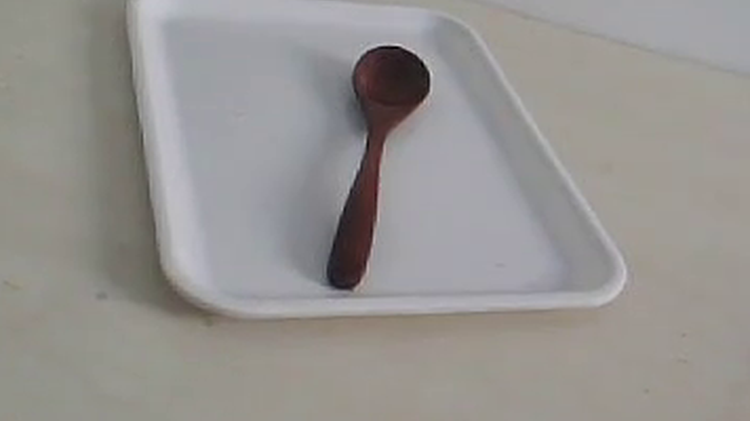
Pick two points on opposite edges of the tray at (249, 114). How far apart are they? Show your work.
Real size ≈ 19.4 cm
Opposite edges: (145, 155), (543, 145)
Size in the image = √((543 − 145)² + (155 − 145)²) = 398 px
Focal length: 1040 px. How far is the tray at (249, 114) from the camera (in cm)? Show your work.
Depth = focal length × real size / size in the image = 1040 × 19.4 / 398 = 50.7 cm
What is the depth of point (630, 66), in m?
0.645
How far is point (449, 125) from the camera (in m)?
0.533
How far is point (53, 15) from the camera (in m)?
0.531
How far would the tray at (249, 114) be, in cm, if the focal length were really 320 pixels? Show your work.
Depth = focal length × real size / size in the image = 320 × 19.4 / 398 = 15.6 cm
